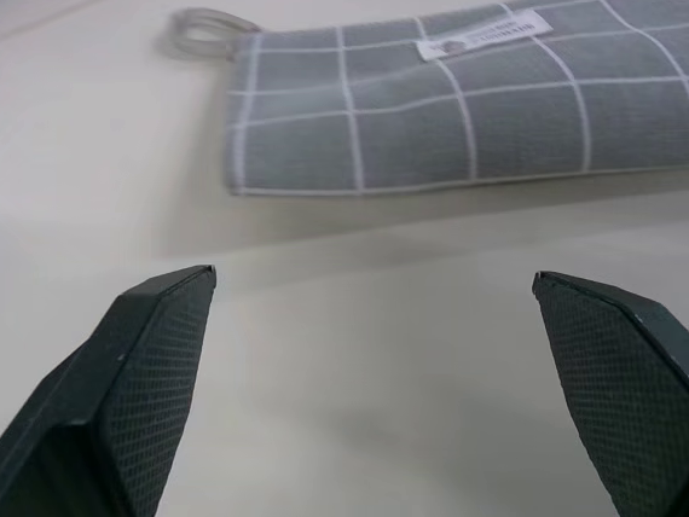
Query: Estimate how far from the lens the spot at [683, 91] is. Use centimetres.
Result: 16.6
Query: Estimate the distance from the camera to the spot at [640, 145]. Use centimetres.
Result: 16.8
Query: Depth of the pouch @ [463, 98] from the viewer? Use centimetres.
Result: 17.0
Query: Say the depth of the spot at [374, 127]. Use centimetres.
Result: 17.4
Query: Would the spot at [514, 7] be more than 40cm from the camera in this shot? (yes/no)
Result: No.
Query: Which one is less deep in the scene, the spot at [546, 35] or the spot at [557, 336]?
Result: spot at [557, 336]
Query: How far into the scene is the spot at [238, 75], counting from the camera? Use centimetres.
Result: 21.7
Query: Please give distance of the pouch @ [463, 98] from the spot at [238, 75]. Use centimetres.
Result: 10.6
